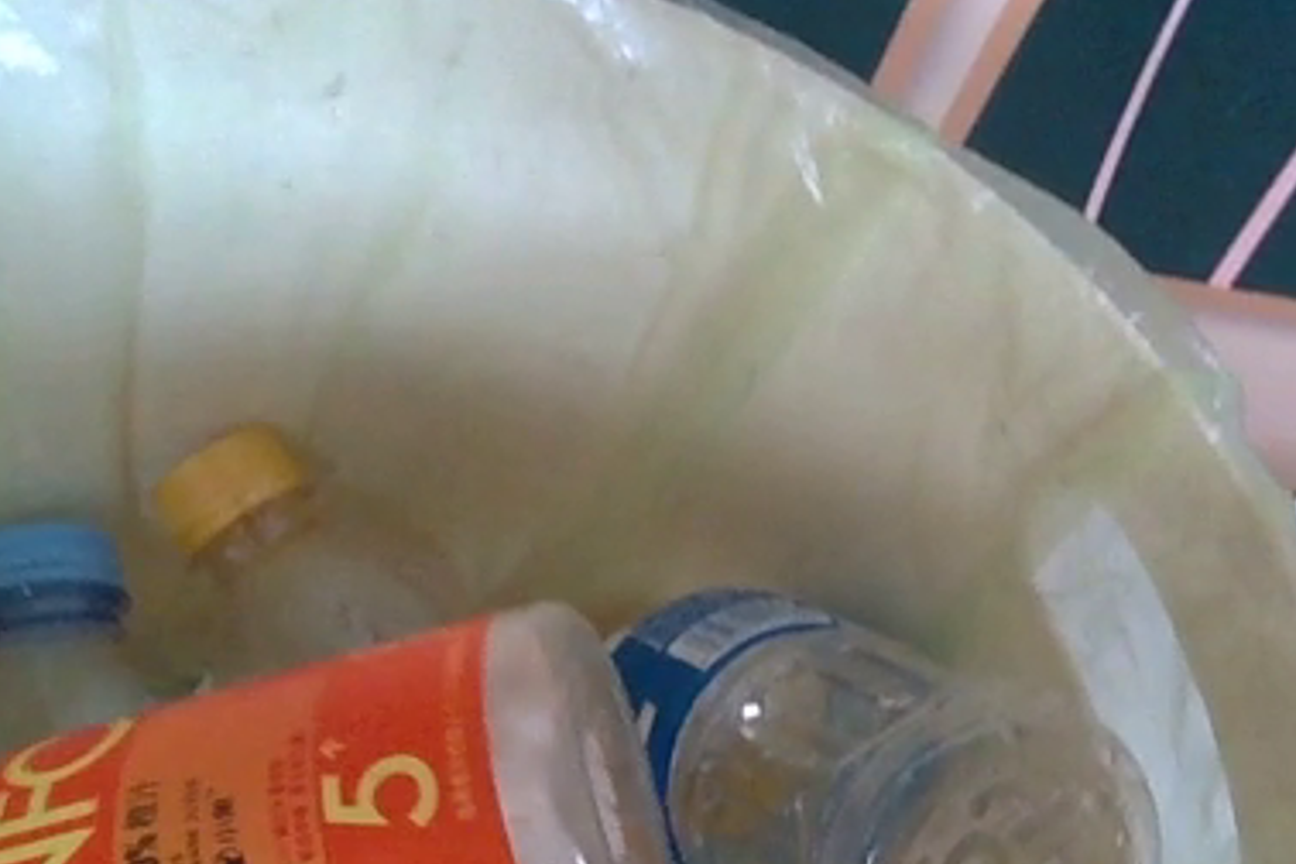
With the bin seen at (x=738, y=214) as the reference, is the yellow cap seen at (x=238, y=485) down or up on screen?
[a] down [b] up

[a] down

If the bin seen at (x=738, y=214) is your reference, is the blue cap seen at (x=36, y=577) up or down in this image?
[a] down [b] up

[a] down

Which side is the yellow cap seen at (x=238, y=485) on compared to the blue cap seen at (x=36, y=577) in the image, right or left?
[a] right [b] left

[a] right

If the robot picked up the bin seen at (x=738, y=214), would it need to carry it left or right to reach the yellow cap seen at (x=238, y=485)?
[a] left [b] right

[a] left

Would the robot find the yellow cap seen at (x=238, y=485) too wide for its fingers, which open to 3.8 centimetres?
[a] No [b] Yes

[a] No

